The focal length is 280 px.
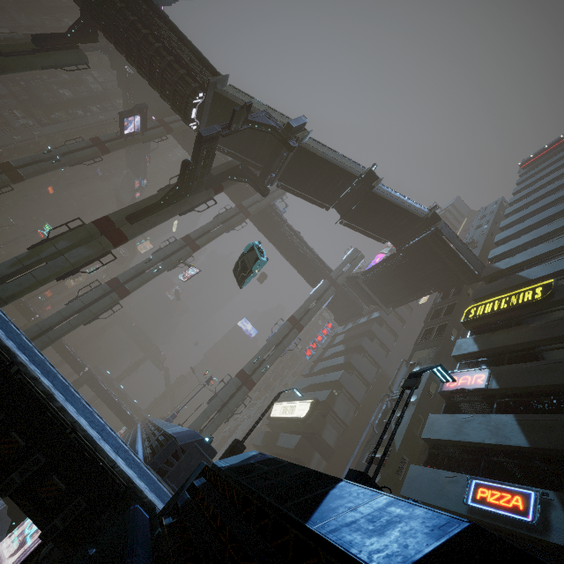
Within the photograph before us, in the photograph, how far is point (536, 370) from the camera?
12.9m

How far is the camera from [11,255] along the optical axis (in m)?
60.7

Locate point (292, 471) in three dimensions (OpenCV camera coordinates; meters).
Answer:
(0.15, 2.87, 4.26)

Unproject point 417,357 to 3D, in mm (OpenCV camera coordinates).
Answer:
(11415, 6358, 23797)

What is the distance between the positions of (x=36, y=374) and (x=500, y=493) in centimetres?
1475

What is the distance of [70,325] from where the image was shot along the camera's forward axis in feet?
81.3

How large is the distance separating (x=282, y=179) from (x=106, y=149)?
73.9 ft

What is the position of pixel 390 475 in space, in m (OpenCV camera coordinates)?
(6.34, 11.28, 16.44)

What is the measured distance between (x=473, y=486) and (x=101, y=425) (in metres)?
13.6

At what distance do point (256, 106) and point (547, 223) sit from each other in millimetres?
25214

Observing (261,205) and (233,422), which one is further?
(233,422)

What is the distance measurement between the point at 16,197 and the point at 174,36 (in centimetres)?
5736

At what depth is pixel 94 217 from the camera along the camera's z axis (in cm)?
7881

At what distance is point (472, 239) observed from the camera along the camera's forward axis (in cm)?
3422

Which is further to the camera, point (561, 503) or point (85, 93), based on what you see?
point (85, 93)

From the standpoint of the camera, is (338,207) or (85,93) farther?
(85,93)

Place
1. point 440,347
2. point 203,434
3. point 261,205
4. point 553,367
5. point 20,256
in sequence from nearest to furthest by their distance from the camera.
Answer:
1. point 553,367
2. point 20,256
3. point 440,347
4. point 203,434
5. point 261,205

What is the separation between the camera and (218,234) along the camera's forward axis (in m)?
34.7

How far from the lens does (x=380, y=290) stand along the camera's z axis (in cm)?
3312

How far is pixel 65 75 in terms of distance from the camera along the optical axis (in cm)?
5681

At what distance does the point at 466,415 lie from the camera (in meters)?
13.7

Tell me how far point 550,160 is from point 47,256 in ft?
162

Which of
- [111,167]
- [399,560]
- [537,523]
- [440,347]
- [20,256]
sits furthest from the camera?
[111,167]
